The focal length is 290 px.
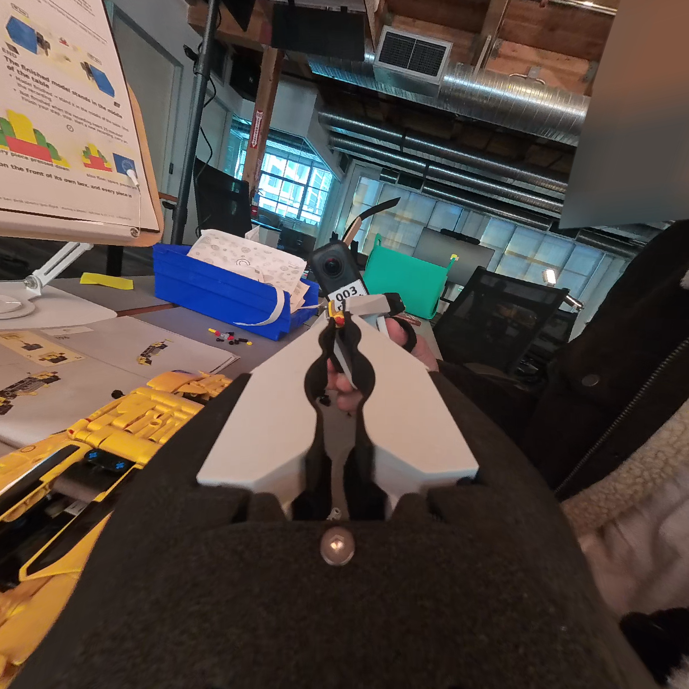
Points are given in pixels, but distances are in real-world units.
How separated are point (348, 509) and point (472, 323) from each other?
1.224m

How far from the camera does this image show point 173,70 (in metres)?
3.895

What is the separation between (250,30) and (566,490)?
5463 millimetres

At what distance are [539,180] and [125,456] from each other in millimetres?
5820

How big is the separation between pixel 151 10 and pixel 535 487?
553.3cm

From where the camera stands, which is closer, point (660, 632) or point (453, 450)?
point (453, 450)

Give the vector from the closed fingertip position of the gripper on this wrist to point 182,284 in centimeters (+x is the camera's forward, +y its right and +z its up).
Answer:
(39.9, -30.9, 10.0)

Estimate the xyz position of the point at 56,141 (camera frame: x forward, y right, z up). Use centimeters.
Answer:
(32.2, -32.0, 22.6)

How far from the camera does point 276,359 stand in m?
0.101

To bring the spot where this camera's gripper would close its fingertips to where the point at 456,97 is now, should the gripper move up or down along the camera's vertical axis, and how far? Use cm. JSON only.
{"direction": "up", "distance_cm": 251.9}

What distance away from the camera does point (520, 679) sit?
0.122 ft

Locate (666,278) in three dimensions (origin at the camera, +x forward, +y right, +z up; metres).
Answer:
(0.274, 0.306, 0.062)

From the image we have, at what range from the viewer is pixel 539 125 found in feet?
9.616

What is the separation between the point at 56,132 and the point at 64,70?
0.077 meters

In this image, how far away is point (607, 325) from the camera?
1.021 feet

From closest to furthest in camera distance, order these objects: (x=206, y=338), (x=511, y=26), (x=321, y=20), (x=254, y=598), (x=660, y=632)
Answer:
(x=254, y=598) < (x=660, y=632) < (x=206, y=338) < (x=321, y=20) < (x=511, y=26)

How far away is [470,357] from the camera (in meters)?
1.225

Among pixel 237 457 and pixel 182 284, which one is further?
pixel 182 284

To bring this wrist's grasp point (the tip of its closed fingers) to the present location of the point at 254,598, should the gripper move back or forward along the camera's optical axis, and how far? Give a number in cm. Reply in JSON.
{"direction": "back", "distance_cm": 10.9}

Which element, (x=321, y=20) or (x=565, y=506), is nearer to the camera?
(x=565, y=506)

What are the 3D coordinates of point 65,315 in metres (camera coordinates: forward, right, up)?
(0.397, -0.382, 0.040)

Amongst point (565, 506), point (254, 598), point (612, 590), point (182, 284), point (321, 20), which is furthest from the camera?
point (321, 20)

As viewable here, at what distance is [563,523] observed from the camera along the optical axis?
57 millimetres

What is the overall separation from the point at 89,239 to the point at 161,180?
5.139 metres

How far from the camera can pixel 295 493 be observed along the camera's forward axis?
0.073 meters

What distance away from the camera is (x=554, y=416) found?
1.063 feet

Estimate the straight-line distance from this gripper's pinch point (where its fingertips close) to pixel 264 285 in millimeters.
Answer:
401
